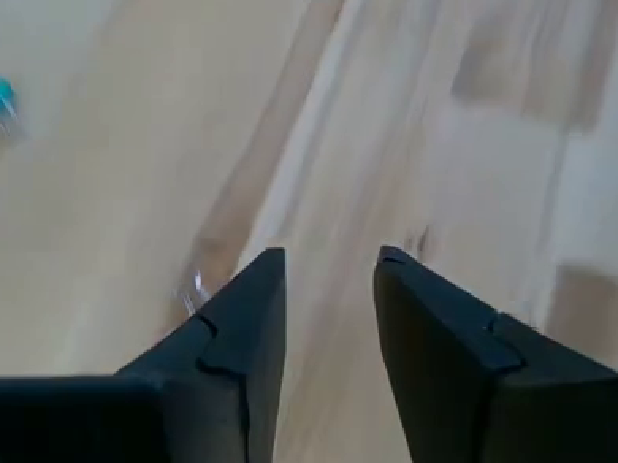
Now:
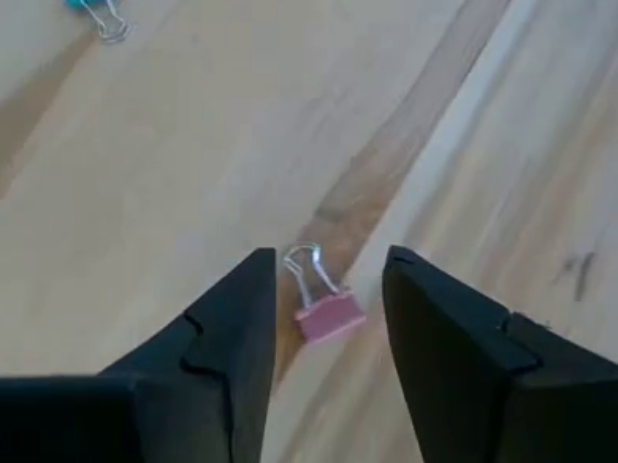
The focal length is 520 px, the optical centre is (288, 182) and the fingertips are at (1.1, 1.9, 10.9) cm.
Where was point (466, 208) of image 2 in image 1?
[319, 210]
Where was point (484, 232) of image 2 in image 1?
[335, 226]
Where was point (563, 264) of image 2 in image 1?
[405, 239]
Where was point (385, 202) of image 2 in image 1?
[252, 220]
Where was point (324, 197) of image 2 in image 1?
[201, 227]
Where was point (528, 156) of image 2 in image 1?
[364, 155]
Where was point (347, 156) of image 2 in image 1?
[217, 187]
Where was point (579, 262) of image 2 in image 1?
[418, 236]
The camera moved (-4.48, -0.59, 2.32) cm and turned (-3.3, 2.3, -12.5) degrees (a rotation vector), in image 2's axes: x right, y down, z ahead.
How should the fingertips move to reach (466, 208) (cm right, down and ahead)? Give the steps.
In image 1: (319, 210)
Lens distortion: small
Without the rotation = (319, 210) rotated by (3.3, -2.3, 12.5) degrees = (295, 184)
Shift in x = 295 - 466 = -171 px
Pixels from centre = 295 - 288 = 7 px
Depth = (focal length × move right - pixels from centre × move ahead) / shift = (520 × (-4.48) - 7 × 2.32) / (-171) = (-2329.6 - 16.24) / (-171) = -2345.84 / (-171) = 13.7 cm
Right of the camera = (x - centre x) × depth / focal length = (466 - 288) × 13.7 / 520 = 4.7 cm
Down from the camera = (y - centre y) × depth / focal length = (208 - 182) × 13.7 / 520 = 0.7 cm
From the fingertips = (right, down, depth) - fingertips = (4.7, 0.7, 13.7) - (1.1, 1.9, 10.9) = (3.6, -1.2, 2.8) cm
Between the fingers? no
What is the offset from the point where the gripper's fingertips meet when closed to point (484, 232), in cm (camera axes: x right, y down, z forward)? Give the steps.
In image 1: (335, 226)
Lens distortion: small
Without the rotation = (335, 226) rotated by (3.3, -2.3, 12.5) degrees = (307, 203)
Shift in x = 307 - 484 = -177 px
Pixels from centre = 307 - 288 = 19 px
Depth = (focal length × move right - pixels from centre × move ahead) / shift = (520 × (-4.48) - 19 × 2.32) / (-177) = (-2329.6 - 44.08) / (-177) = -2373.68 / (-177) = 13.4 cm
Right of the camera = (x - centre x) × depth / focal length = (484 - 288) × 13.4 / 520 = 5.1 cm
Down from the camera = (y - centre y) × depth / focal length = (232 - 182) × 13.4 / 520 = 1.3 cm
From the fingertips = (right, down, depth) - fingertips = (5.1, 1.3, 13.4) - (1.1, 1.9, 10.9) = (4.0, -0.6, 2.5) cm
Between the fingers? no
